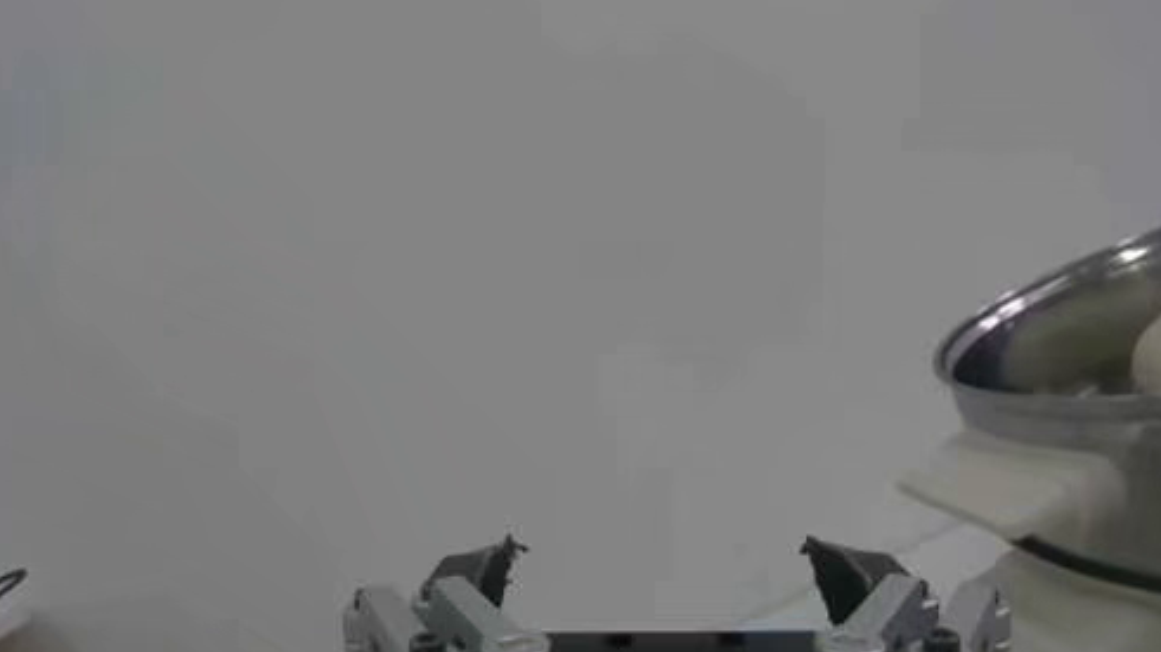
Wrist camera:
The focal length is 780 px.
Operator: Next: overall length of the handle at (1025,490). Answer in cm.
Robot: 7.4 centimetres.
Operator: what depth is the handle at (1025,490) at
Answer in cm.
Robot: 26.8 centimetres.
